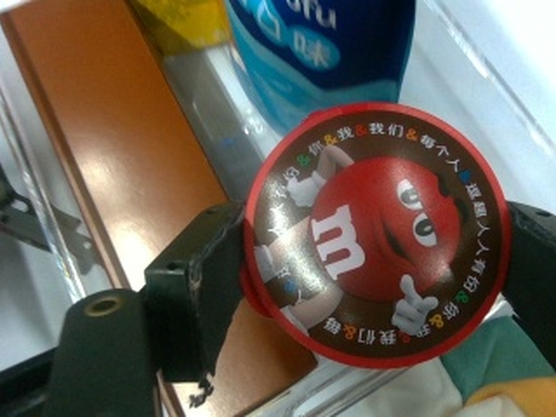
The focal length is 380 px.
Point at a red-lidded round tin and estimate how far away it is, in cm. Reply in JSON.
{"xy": [377, 225], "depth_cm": 8.6}
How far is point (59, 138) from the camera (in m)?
0.140
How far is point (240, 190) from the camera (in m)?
0.199
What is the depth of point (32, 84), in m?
0.145
